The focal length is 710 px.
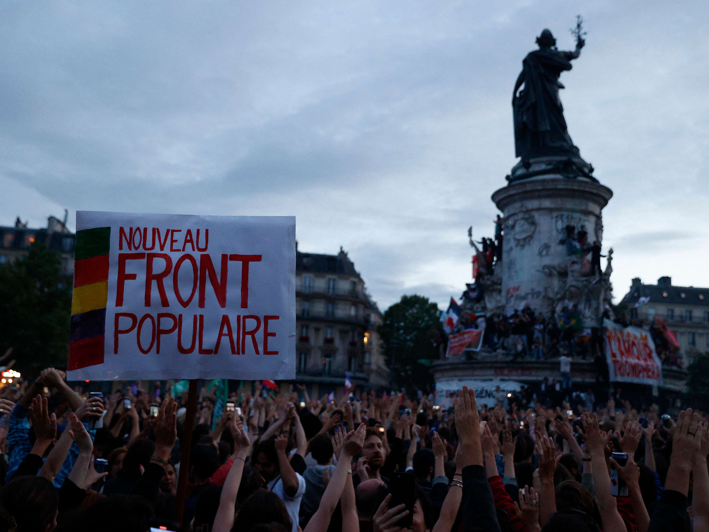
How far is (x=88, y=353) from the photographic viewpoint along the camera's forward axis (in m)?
4.82

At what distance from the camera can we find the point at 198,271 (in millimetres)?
5115

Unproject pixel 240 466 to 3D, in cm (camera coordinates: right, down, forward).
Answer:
(-67, 118, 414)

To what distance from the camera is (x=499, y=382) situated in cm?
3374

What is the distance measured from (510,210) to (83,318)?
3579 centimetres

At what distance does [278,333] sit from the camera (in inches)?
200

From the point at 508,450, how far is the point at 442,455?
503mm

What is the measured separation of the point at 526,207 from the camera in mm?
38046

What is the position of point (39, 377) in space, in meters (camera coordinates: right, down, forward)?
(-2.45, 0.87, 5.50)

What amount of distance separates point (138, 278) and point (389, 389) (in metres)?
74.1

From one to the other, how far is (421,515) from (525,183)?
35445 millimetres

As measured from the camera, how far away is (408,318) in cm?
7493

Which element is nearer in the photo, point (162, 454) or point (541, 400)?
point (162, 454)

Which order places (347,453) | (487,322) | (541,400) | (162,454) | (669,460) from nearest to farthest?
(347,453), (162,454), (669,460), (541,400), (487,322)

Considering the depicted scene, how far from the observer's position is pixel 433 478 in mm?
5655

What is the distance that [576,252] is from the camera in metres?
36.4

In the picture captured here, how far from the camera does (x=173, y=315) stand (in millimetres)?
4971

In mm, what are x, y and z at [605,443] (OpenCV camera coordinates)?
(1741, 1235, 4907)

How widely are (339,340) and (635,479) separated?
6866 centimetres

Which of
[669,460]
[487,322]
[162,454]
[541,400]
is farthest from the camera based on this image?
[487,322]

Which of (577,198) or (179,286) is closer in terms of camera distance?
(179,286)

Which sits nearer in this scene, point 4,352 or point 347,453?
point 347,453

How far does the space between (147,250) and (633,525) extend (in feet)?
12.5
